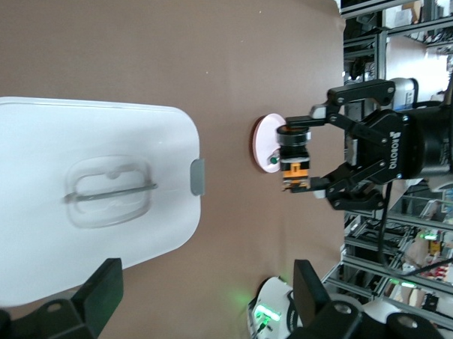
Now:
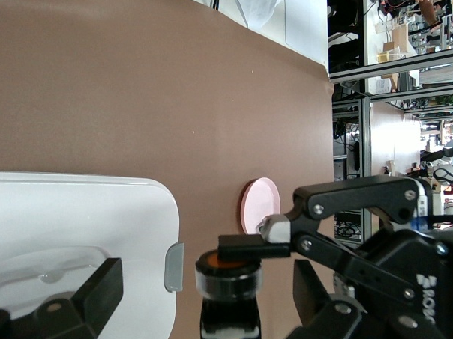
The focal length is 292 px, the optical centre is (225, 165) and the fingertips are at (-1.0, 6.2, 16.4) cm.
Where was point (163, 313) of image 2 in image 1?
[191, 211]
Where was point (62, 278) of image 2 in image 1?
[119, 176]
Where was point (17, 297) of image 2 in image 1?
[93, 186]
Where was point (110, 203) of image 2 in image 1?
[143, 124]
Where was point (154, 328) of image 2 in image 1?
[185, 221]
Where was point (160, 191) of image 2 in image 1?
[182, 117]
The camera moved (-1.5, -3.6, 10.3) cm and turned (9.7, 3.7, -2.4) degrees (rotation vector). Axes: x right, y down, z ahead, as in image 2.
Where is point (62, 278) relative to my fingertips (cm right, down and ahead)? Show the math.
Same point in image 1: (119, 176)
Lens distortion: small
With the camera's turn undone = (119, 176) rotated by (-9.7, -3.7, 2.4) degrees = (93, 222)
Parallax in y = 222 - 278 = -56 px
Pixels from centre = 222 - 165 = 57 px
Depth = (focal length * move down - pixels from centre * move ahead) / parallax = (292 * (-3.6) - 57 * 10.3) / (-56) = (-1051.2 - 587.1) / (-56) = -1638.3 / (-56) = 29.3 cm
Right of the camera ~ -16.6 cm
Down from the camera ~ 11.5 cm
From the fingertips = (right, down, depth) - fingertips = (-16.6, 11.5, 29.3) - (-1.0, 6.2, 16.4) = (-15.6, 5.3, 12.9) cm
Between the fingers? no
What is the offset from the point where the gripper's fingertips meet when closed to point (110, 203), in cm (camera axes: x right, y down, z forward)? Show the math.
Same point in image 1: (143, 124)
Lens distortion: small
With the camera's turn undone = (143, 124) rotated by (-9.7, -3.7, 2.4) degrees = (124, 170)
Parallax in y = 170 - 203 = -33 px
Pixels from centre = 170 - 165 = 5 px
Depth = (focal length * move down - pixels from centre * move ahead) / parallax = (292 * (-3.6) - 5 * 10.3) / (-33) = (-1051.2 - 51.5) / (-33) = -1102.7 / (-33) = 33.4 cm
Right of the camera = (x - centre x) * depth / focal length = (110 - 225) * 33.4 / 292 = -13.2 cm
Down from the camera = (y - centre y) * depth / focal length = (203 - 165) * 33.4 / 292 = 4.3 cm
From the fingertips = (right, down, depth) - fingertips = (-13.2, 4.3, 33.4) - (-1.0, 6.2, 16.4) = (-12.2, -1.9, 17.0) cm
Between the fingers? no
